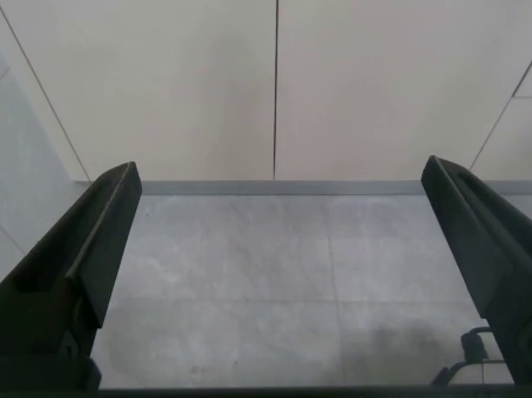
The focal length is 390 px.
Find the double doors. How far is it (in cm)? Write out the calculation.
Pixel: (173, 68)
Endpoints: (37, 75), (520, 75)
Size in pixels = 520 - 37 = 483 px
Actual size ≈ 84.7 cm
Depth = focal length × actual size / size in pixels = 390 × 84.7 / 483 = 68.4 cm
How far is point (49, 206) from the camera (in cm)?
80.1
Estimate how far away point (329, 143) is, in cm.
80.1
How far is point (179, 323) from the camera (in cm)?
82.0
